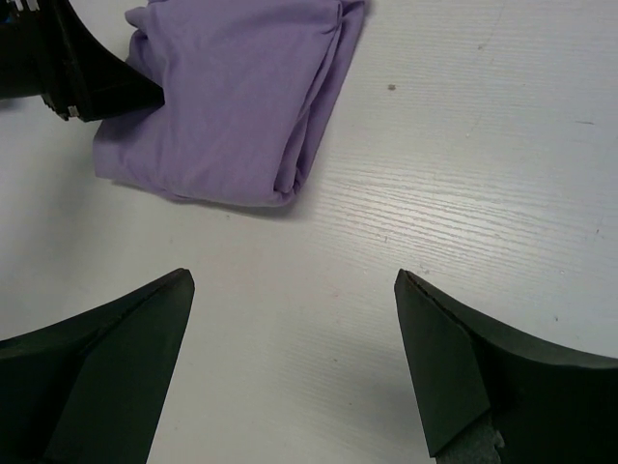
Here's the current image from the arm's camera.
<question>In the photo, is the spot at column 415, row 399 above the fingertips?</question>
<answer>No</answer>
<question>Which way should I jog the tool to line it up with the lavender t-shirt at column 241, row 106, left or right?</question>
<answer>Left</answer>
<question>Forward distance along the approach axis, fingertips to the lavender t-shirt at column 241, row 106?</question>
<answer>Approx. 21.6cm</answer>
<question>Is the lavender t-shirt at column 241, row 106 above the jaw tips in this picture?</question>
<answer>Yes</answer>
